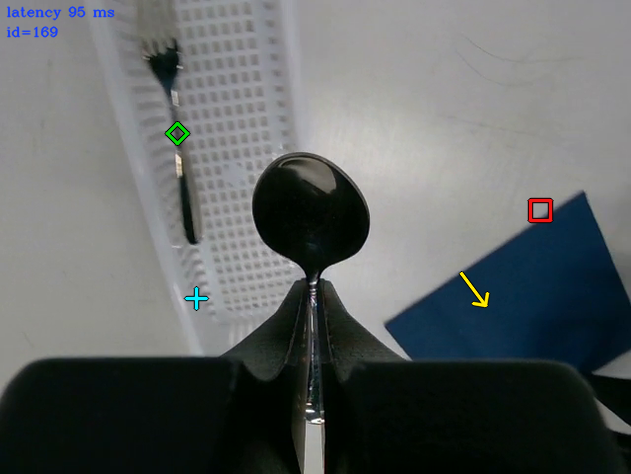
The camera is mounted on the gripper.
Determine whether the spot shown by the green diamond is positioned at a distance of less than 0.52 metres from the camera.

Yes.

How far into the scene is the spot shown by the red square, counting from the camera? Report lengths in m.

Roughly 0.318 metres.

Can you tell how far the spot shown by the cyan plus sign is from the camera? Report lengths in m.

Roughly 0.306 metres.

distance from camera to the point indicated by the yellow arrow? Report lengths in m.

Roughly 0.350 metres.

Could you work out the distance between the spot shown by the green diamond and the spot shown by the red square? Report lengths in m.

Roughly 0.289 metres.

